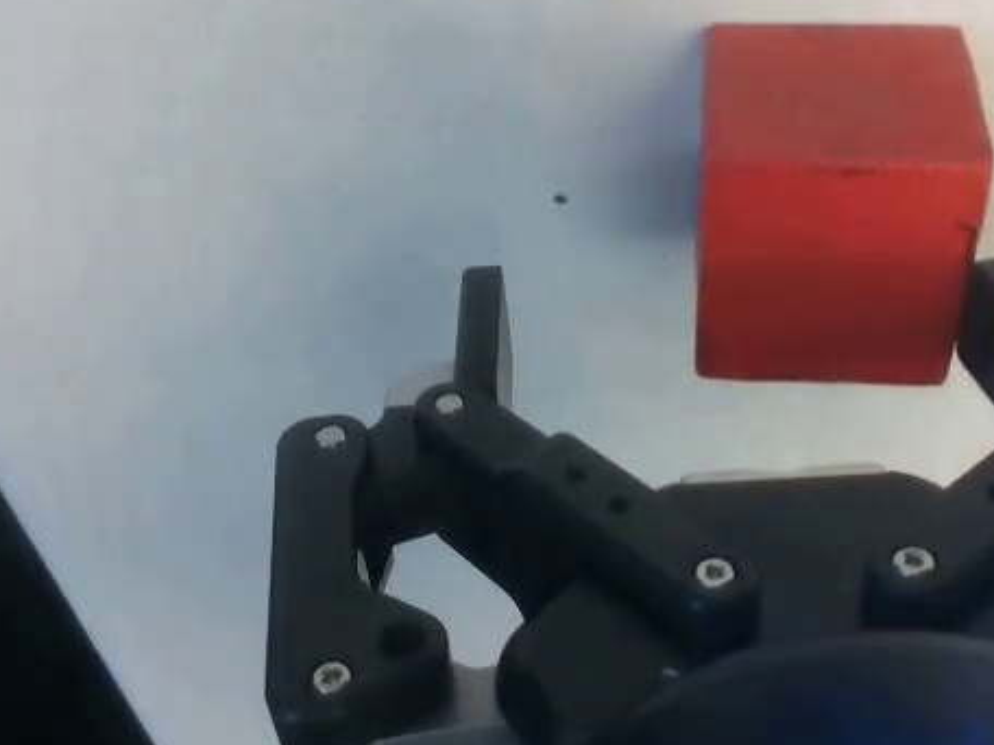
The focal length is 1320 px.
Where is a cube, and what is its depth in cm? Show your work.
Location: (838, 201)
Edge pixels: (698, 198), (986, 208)
Size in the image = √((986 − 698)² + (208 − 198)²) = 288 px
True size ≈ 4.4 cm
Depth = focal length × true size / size in the image = 1320 × 4.4 / 288 = 20.2 cm
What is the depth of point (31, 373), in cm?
33.8
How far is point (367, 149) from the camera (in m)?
0.28
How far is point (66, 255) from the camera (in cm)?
31.0
